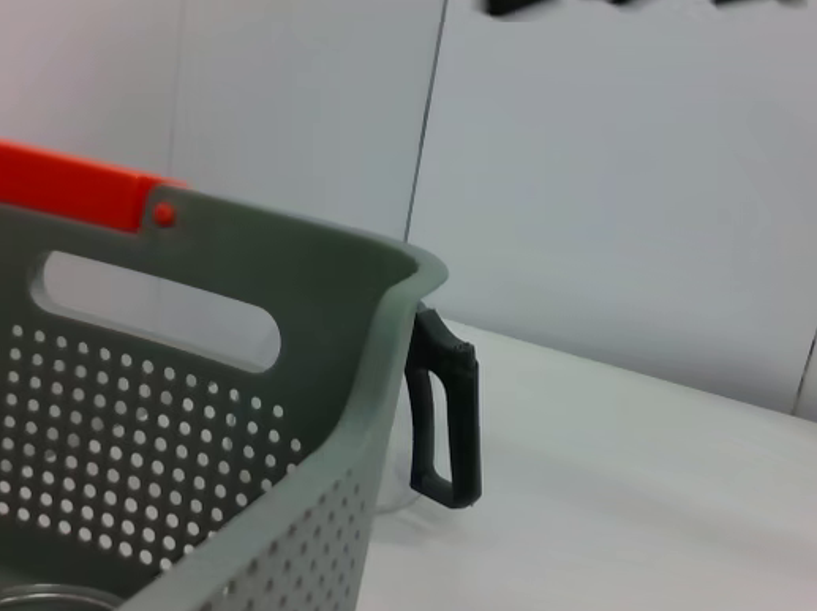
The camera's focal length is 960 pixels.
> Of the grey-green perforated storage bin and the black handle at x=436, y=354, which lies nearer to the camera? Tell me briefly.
The grey-green perforated storage bin is in front.
